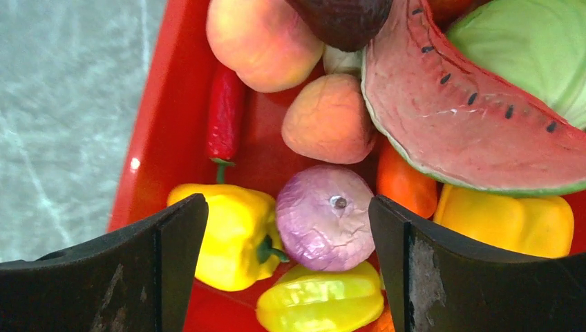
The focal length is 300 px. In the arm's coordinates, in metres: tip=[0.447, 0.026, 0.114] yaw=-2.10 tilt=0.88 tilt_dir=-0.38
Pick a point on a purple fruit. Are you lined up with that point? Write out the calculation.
Purple fruit: pixel (324, 197)
Going straight down, the gripper lands at: (303, 192)
Gap right in the image: about 0.014 m
Gap up in the image: about -0.004 m
Image right, in the arm's axes = (cos(yaw), sin(yaw)) = (cos(-2.10), sin(-2.10)) = (-0.505, -0.863)
Image up, in the arm's axes = (-sin(yaw), cos(yaw)) = (0.863, -0.505)
Move = gap right * image right + gap up * image up = 0.014 * (-0.505, -0.863) + (-0.004) * (0.863, -0.505) = (-0.011, -0.010) m
New position = tip + move = (0.447, 0.026) + (-0.011, -0.010) = (0.436, 0.016) m
Length of the move = sqrt((-0.011)^2 + (-0.010)^2) = 0.015 m
Lined up (within 0.02 m)? 0.015 < 0.02, so yes
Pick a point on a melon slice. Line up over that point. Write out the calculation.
Melon slice: pixel (481, 136)
Going straight down, the gripper lands at: (303, 192)
Gap right in the image: about 0.092 m
Gap up in the image: about 0.032 m
Image right, in the arm's axes = (cos(yaw), sin(yaw)) = (cos(-2.10), sin(-2.10)) = (-0.505, -0.863)
Image up, in the arm's axes = (-sin(yaw), cos(yaw)) = (0.863, -0.505)
Move = gap right * image right + gap up * image up = 0.092 * (-0.505, -0.863) + 0.032 * (0.863, -0.505) = (-0.019, -0.096) m
New position = tip + move = (0.447, 0.026) + (-0.019, -0.096) = (0.428, -0.070) m
Length of the move = sqrt((-0.019)^2 + (-0.096)^2) = 0.098 m
Already lined up (within 0.02 m)? 0.098 >= 0.02, so no
